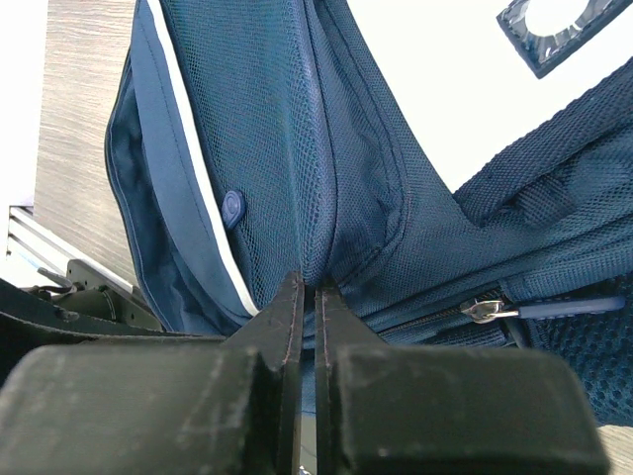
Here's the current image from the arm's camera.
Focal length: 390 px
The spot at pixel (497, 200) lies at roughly 13 cm from the camera.
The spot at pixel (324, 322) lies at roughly 10 cm from the camera.
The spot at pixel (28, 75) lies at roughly 53 cm from the camera.
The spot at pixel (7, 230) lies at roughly 60 cm from the camera.
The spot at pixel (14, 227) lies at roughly 59 cm from the camera.
